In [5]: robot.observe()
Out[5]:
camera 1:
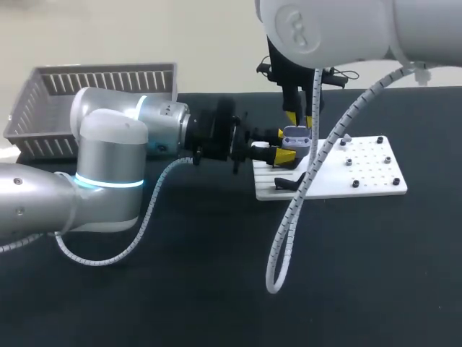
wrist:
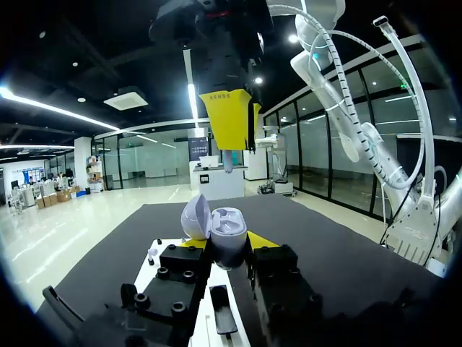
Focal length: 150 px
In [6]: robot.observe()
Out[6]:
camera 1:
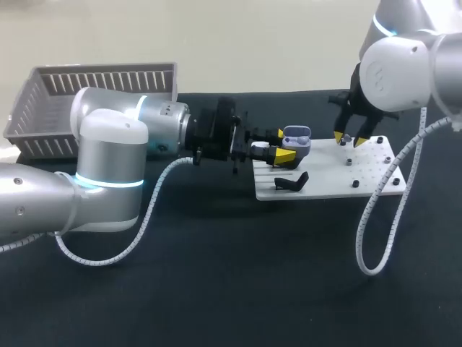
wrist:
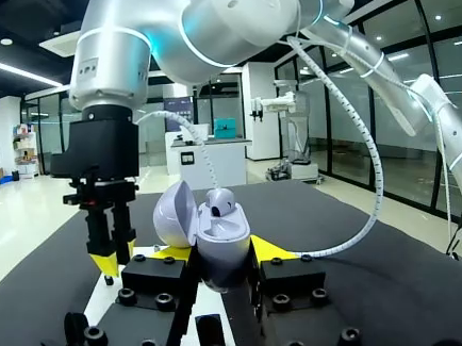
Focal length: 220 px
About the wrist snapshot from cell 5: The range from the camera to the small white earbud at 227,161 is 0.11 m.
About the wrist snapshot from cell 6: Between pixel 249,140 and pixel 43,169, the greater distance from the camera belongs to pixel 43,169.
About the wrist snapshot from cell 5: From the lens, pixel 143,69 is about 1.91 m away.
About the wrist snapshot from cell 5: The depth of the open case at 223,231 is 0.10 m.
